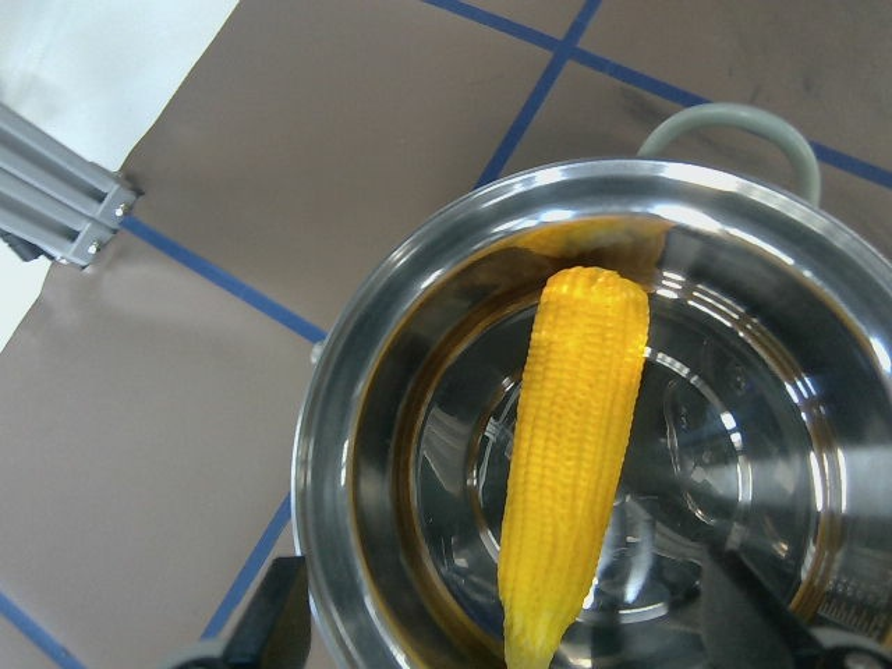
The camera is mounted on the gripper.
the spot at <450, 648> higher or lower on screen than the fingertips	Lower.
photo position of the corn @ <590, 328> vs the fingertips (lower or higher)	Higher.
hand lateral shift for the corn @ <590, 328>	0.047 m right.
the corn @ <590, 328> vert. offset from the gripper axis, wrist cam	0.049 m up.
